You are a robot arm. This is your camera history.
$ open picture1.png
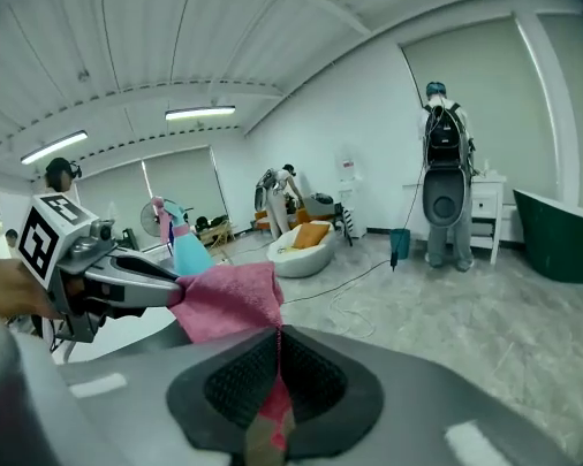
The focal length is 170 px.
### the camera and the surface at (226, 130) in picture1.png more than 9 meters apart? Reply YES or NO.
NO

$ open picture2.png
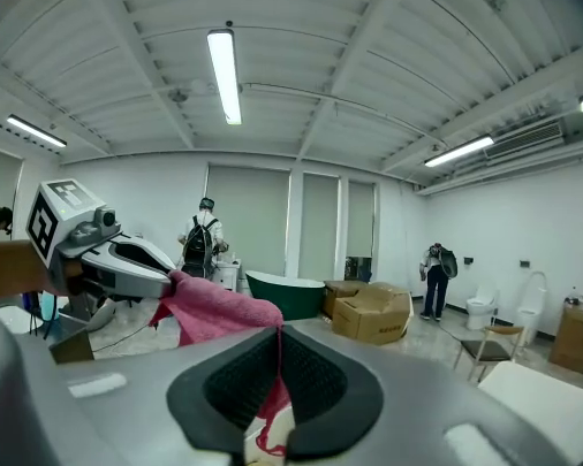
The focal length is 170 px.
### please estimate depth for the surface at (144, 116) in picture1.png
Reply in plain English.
Estimated at 2.18 meters.

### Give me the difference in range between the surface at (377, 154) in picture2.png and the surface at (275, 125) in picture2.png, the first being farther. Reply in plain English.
0.64 meters, approximately.

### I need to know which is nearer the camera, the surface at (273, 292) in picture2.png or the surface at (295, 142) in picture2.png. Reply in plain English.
The surface at (273, 292) in picture2.png is closer to the camera.

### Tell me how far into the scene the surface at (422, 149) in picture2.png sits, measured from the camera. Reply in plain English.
The depth is 2.29 meters.

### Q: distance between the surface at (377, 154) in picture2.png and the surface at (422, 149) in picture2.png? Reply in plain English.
Best guess: 0.92 meters.

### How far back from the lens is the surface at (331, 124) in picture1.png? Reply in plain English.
Looks like 2.63 meters.

